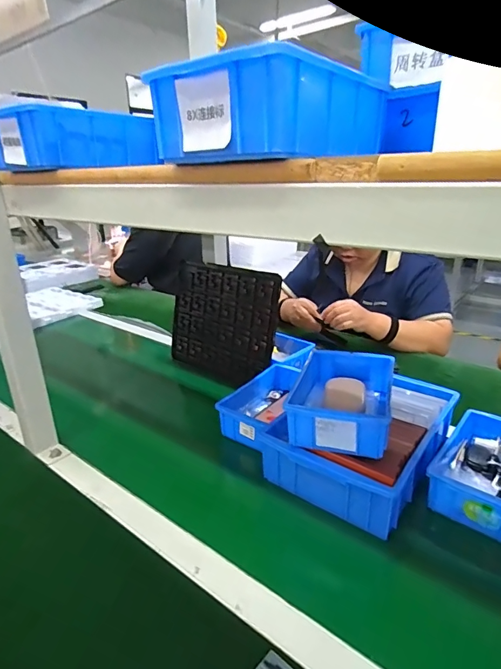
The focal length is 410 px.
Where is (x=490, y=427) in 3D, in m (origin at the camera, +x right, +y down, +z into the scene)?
(0.379, 0.146, 0.655)

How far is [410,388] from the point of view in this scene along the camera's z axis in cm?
71.5

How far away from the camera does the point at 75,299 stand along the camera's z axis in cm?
150.7

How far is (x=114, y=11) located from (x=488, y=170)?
1165 millimetres

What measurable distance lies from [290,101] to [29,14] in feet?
4.765

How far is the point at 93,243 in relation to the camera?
2.229 m

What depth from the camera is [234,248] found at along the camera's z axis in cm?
195.7

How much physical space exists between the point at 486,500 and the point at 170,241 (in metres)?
1.405

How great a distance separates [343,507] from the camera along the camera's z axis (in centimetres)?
54.3

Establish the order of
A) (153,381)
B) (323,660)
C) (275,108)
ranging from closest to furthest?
(275,108) < (323,660) < (153,381)

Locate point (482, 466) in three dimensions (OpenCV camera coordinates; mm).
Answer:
(344, 195, 614)

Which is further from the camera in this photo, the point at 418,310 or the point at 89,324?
the point at 89,324

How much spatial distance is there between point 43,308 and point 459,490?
1.348 m

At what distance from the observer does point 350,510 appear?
1.767ft

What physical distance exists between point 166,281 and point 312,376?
3.916 feet

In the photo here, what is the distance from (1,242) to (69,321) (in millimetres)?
848

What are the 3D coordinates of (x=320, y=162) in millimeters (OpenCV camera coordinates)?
(47, -115, 277)

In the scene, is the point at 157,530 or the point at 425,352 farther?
the point at 425,352

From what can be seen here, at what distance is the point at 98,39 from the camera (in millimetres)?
1102

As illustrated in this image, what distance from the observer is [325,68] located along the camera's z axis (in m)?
0.293

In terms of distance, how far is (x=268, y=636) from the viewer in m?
0.407

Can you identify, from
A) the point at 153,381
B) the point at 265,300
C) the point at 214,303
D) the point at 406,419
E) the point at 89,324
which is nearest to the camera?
the point at 406,419

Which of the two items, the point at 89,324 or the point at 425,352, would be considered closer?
the point at 425,352
